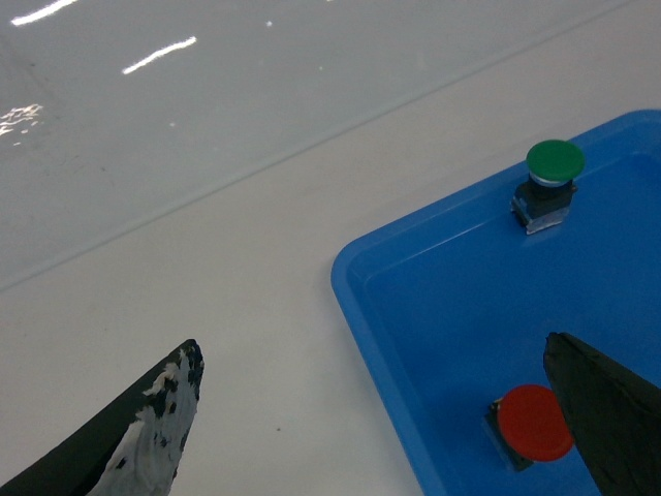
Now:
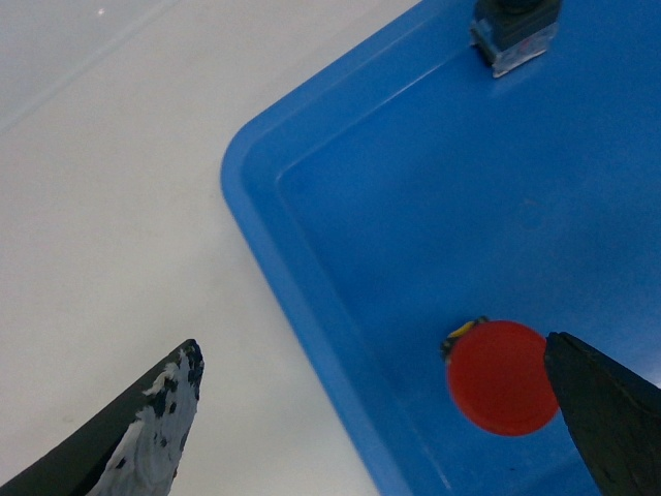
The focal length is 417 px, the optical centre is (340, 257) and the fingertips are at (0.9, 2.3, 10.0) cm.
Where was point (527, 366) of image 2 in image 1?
[554, 413]
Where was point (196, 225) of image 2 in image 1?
[299, 305]
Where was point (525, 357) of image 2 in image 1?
[552, 407]
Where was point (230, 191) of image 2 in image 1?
[337, 282]
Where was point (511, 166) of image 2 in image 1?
[537, 295]
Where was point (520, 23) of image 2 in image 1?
[545, 204]
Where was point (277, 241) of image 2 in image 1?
[368, 321]
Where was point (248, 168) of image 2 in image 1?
[352, 269]
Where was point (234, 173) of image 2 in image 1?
[342, 270]
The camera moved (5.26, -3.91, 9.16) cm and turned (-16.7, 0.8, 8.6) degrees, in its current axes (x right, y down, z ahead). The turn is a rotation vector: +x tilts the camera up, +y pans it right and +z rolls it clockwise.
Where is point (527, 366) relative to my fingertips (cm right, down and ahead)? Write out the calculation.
Match in image 1: (554, 413)
Lens distortion: small
Corrected for the turn = (554, 413) rotated by (16.7, -0.8, -8.6) degrees = (547, 254)
Parallax in y = 254 - 366 = -112 px
Pixels from centre = 254 - 257 = -3 px
Depth = (focal length * move down - pixels from centre * move ahead) / parallax = (417 * (-3.91) - (-3) * 9.16) / (-112) = (-1630.47 - (-27.48)) / (-112) = -1602.99 / (-112) = 14.3 cm
Right of the camera = (x - centre x) * depth / focal length = (527 - 340) * 14.3 / 417 = 6.4 cm
Down from the camera = (y - centre y) * depth / focal length = (366 - 257) * 14.3 / 417 = 3.7 cm
From the fingertips = (right, down, depth) - fingertips = (6.4, 3.7, 14.3) - (0.9, 2.3, 10.0) = (5.5, 1.4, 4.3) cm
Between the fingers? no
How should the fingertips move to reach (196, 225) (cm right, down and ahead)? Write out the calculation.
Match in image 1: (299, 305)
Lens distortion: small
Corrected for the turn = (299, 305) rotated by (16.7, -0.8, -8.6) degrees = (291, 189)
Parallax in x = 291 - 196 = 95 px
Pixels from centre = 291 - 340 = -49 px
Depth = (focal length * move right - pixels from centre * move ahead) / parallax = (417 * 5.26 - (-49) * 9.16) / 95 = (2193.42 - (-448.84)) / 95 = 2642.26 / 95 = 27.8 cm
Right of the camera = (x - centre x) * depth / focal length = (196 - 340) * 27.8 / 417 = -9.6 cm
Down from the camera = (y - centre y) * depth / focal length = (225 - 257) * 27.8 / 417 = -2.1 cm
From the fingertips = (right, down, depth) - fingertips = (-9.6, -2.1, 27.8) - (0.9, 2.3, 10.0) = (-10.5, -4.4, 17.8) cm
Between the fingers? no
